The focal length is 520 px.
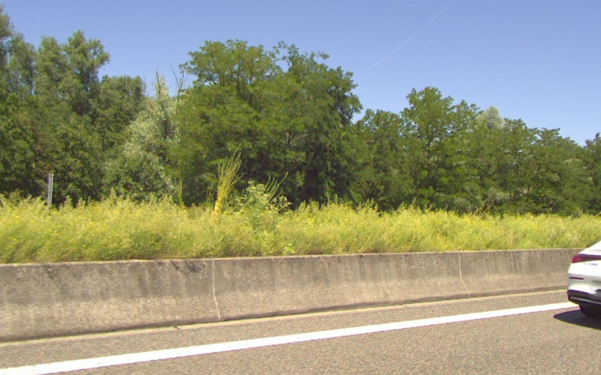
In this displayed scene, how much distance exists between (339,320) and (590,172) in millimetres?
68504

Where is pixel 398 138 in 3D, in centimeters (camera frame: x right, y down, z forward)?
(764, -368, 4211)

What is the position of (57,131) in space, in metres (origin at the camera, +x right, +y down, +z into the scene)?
(-26.12, -5.76, 54.52)

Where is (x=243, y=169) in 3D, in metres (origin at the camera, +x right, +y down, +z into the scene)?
(-3.93, -1.19, 35.84)

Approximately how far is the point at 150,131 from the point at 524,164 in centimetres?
3688

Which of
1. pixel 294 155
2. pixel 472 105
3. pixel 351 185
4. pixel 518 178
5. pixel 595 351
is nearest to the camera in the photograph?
pixel 595 351

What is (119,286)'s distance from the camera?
21.0 feet

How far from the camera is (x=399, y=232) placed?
980 cm

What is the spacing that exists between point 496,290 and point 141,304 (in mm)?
4227

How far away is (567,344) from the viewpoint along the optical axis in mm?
6095

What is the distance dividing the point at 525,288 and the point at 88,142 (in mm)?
50568

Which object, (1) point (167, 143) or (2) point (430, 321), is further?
(1) point (167, 143)

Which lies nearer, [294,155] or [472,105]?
[294,155]

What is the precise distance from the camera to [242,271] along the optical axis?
7445mm

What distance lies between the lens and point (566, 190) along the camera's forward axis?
187 feet

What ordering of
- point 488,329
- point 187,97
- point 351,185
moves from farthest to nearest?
point 351,185
point 187,97
point 488,329

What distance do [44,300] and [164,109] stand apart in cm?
3685

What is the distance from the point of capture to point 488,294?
6.16m

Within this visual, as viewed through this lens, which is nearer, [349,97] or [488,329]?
[488,329]

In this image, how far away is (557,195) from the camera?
174 feet

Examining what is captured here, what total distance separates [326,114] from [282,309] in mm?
29014

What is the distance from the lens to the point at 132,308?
643cm

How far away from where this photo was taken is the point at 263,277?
25.0 feet
